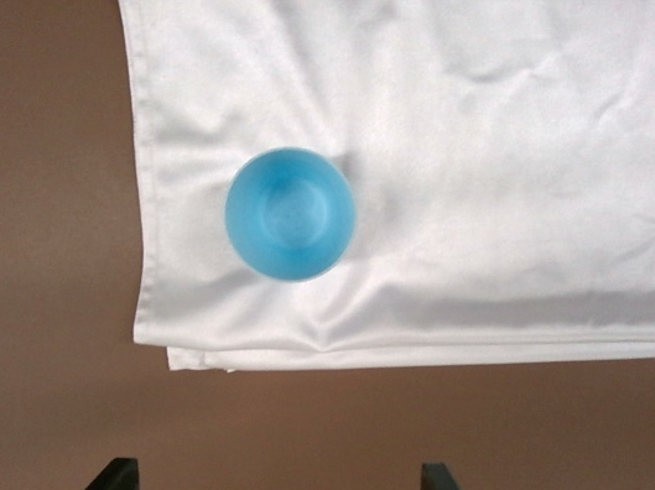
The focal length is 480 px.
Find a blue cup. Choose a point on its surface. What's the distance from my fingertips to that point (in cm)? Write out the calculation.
Where the fingertips would meet: at (280, 483), depth ≈ 16.4 cm
Blue cup: at (289, 209), depth ≈ 35.1 cm
Forward = object depth - fingertip depth = 35.1 - 16.4 = 18.7 cm
Right of the fingertips ≈ -0.6 cm
Down from the fingertips ≈ -13.0 cm
Total distance = √(forward² + right² + down²) = √(18.7² + (-0.6)² + (-13.0)²) = 22.8 cm
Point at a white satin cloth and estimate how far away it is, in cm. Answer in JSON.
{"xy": [514, 142], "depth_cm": 34.5}
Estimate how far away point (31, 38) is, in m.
0.332
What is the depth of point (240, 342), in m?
0.358
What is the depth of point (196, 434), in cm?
39.0
